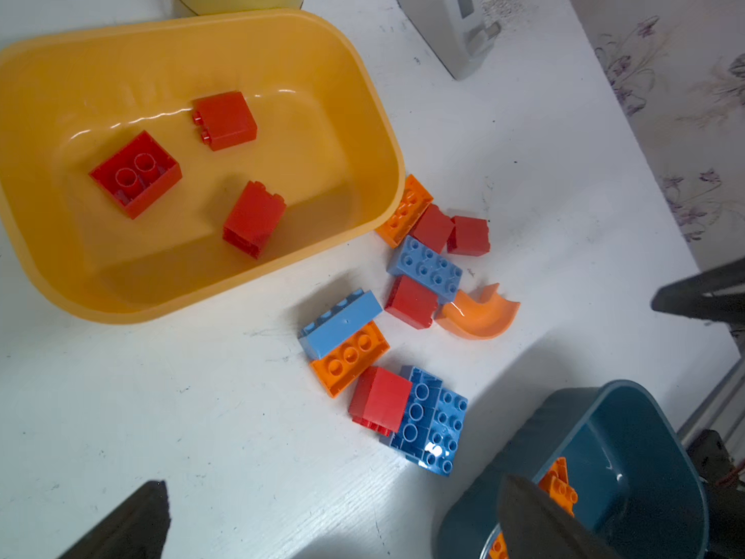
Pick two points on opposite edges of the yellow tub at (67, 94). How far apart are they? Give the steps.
Physical size ≈ 24.5 cm
Opposite edges: (0, 215), (364, 69)
Size in the image = √((364 - 0)² + (215 - 69)²) = 392 px
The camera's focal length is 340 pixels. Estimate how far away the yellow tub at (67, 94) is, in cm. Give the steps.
Depth = focal length · physical size / size in the image = 340 · 24.5 / 392 = 21.2 cm
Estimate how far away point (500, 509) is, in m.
0.10
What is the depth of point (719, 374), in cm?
44.8
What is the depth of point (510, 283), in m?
0.36
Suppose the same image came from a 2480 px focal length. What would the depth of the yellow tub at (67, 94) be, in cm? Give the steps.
Depth = focal length · physical size / size in the image = 2480 · 24.5 / 392 = 155.0 cm
